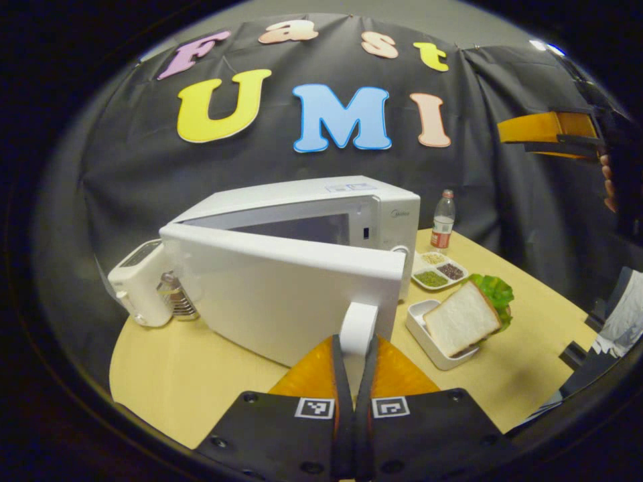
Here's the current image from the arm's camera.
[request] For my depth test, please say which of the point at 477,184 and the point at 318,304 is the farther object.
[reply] the point at 477,184
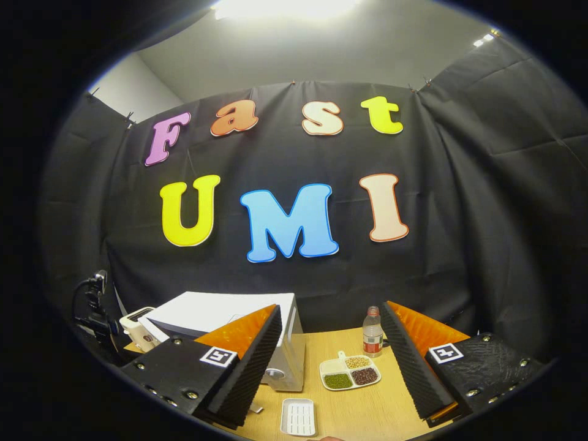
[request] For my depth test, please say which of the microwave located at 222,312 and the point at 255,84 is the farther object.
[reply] the point at 255,84
